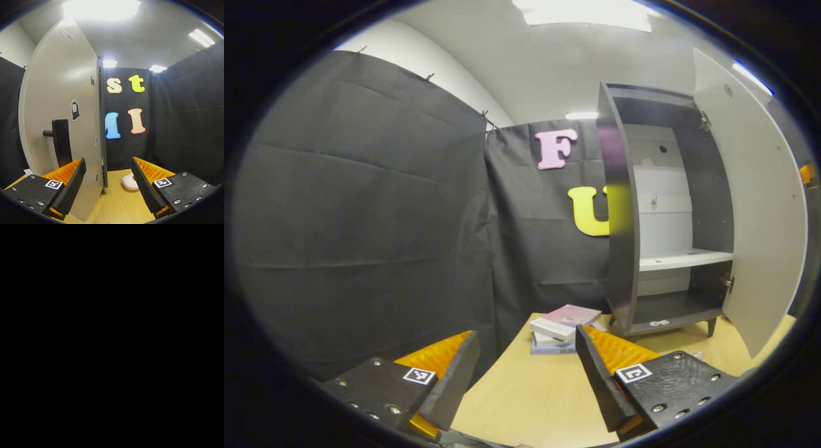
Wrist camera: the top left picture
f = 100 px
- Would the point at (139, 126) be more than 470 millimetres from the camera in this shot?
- Yes
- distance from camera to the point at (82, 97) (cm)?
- The point at (82, 97) sits about 28.4 centimetres away.
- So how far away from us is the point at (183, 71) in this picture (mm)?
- Depth: 782 millimetres.
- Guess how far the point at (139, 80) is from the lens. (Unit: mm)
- 1212 millimetres or so.
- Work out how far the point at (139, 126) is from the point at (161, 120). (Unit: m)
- Close to 0.258 metres.
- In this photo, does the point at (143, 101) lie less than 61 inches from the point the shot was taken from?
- Yes
